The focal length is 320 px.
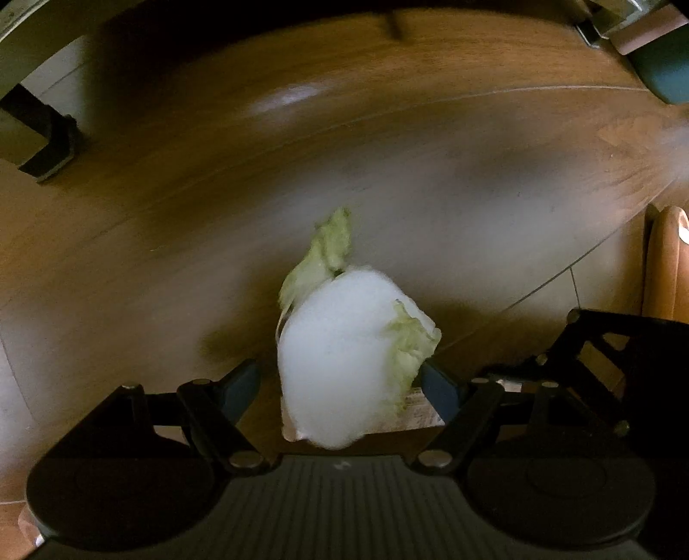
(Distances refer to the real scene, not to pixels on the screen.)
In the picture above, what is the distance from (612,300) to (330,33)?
0.323 meters

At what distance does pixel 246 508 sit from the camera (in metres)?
0.046

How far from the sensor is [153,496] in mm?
43

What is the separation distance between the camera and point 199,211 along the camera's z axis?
15.9 cm

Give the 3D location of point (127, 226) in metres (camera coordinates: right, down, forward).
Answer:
(-0.120, -0.035, 0.152)

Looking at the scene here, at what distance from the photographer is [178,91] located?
152 millimetres

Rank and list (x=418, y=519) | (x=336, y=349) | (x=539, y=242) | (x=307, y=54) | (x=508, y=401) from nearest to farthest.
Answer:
(x=418, y=519) < (x=508, y=401) < (x=336, y=349) < (x=307, y=54) < (x=539, y=242)

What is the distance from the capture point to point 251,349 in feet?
0.549

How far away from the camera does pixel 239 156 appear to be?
0.531 feet

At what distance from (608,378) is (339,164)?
31.2cm

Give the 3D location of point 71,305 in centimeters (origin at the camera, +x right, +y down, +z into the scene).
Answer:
(-16.2, 1.0, 14.5)

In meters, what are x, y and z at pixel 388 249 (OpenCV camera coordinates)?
(0.027, -0.022, 0.179)

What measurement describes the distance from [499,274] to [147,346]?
0.220 m

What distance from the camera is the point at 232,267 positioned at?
164mm

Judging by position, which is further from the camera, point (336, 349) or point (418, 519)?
point (336, 349)

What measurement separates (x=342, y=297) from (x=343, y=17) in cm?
19.5

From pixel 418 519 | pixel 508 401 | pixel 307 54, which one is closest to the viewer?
pixel 418 519

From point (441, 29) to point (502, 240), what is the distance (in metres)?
0.171

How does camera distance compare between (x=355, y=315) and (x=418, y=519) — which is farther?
(x=355, y=315)

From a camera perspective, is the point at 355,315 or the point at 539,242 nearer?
the point at 355,315

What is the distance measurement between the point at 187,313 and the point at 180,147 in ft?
0.309

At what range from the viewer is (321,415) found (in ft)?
0.444

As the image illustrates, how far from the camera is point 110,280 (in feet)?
0.495
